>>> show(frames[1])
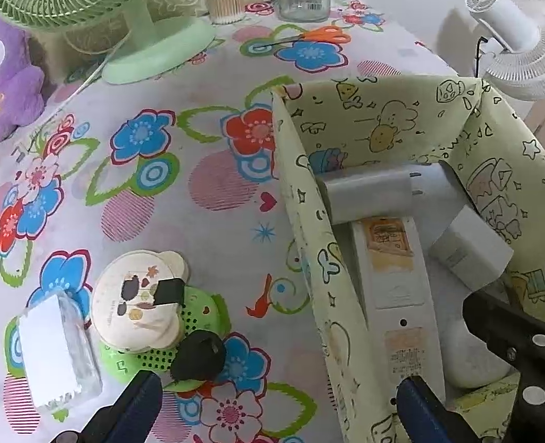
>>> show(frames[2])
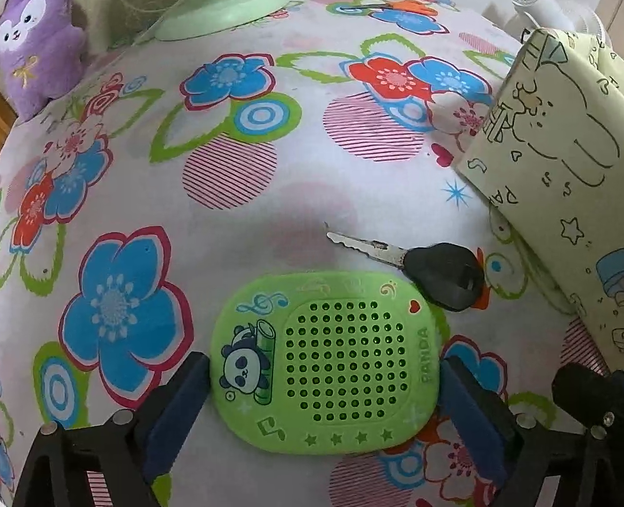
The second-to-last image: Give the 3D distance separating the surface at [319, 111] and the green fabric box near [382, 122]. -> 0.045 m
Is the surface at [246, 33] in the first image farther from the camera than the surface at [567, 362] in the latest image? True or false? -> true
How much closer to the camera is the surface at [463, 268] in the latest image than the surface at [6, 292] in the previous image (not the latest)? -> 0.114 m
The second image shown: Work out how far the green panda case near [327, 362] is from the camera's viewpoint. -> 0.106 m
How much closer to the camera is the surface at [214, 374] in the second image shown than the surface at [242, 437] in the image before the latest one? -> 0.060 m
